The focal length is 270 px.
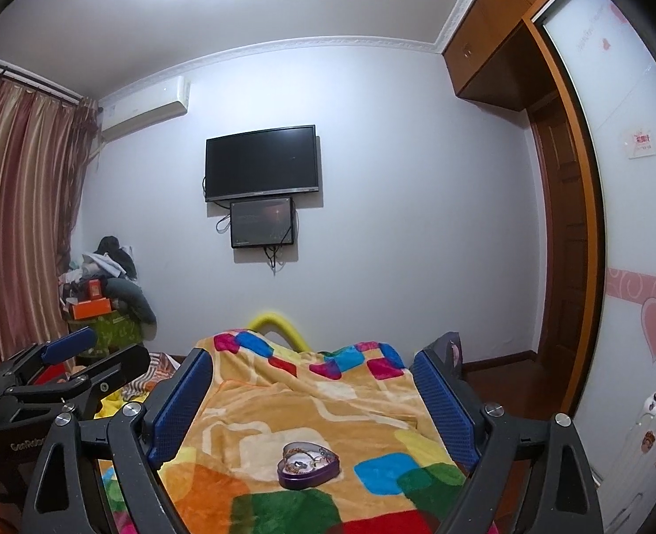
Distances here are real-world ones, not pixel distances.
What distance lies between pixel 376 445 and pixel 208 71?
2.414 m

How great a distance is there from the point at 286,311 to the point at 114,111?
2.199m

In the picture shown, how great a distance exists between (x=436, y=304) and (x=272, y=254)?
3.704ft

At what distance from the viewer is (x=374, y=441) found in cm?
43.5

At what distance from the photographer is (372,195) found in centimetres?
166.2

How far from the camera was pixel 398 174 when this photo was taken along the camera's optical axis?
1652 mm

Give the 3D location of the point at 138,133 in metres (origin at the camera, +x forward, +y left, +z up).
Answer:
(1.613, 1.493, 1.110)

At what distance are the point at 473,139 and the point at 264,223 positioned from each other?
5.243 ft

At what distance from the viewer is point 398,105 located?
1.615 m

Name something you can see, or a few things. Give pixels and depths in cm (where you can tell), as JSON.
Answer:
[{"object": "cluttered stand", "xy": [103, 306], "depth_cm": 127.8}, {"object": "yellow headboard rail", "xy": [275, 323], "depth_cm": 168.2}, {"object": "curtain", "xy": [14, 208]}]

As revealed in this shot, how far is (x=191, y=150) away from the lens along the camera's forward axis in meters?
1.633

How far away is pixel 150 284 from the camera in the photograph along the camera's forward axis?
1699 millimetres

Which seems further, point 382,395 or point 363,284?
point 363,284

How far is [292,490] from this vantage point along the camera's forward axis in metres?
0.313

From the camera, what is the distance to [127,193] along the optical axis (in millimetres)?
1648

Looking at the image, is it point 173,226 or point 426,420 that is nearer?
point 426,420

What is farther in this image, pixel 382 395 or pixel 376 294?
pixel 376 294

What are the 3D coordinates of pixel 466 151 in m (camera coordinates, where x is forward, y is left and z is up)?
(1.638, -0.995, 0.821)
